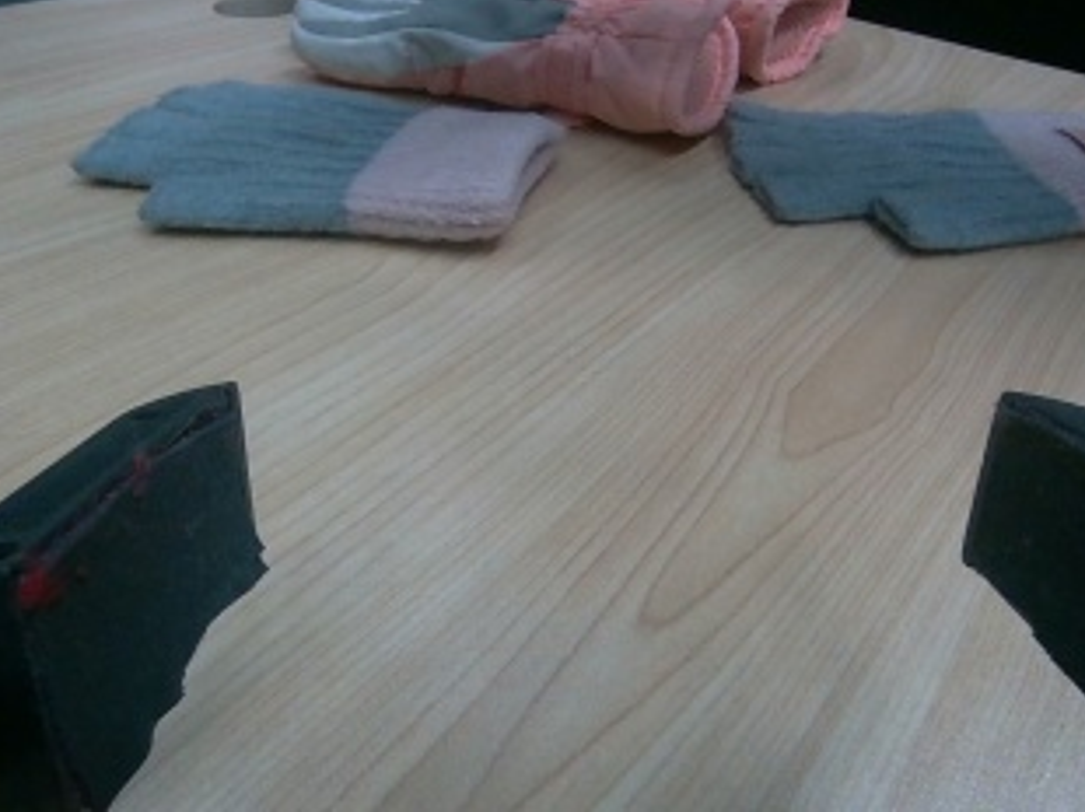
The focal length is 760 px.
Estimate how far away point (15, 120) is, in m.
0.299
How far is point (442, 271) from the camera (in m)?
0.229
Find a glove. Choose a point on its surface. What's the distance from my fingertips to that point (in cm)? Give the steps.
Where the fingertips would meet: at (603, 443), depth ≈ 11.4 cm
Glove: at (306, 159), depth ≈ 25.7 cm
Forward = object depth − fingertip depth = 25.7 − 11.4 = 14.3 cm
Right of the fingertips ≈ -8.9 cm
Down from the fingertips ≈ -8.7 cm
Total distance = √(forward² + right² + down²) = √(14.3² + (-8.9)² + (-8.7)²) = 19.0 cm
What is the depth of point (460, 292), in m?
0.220
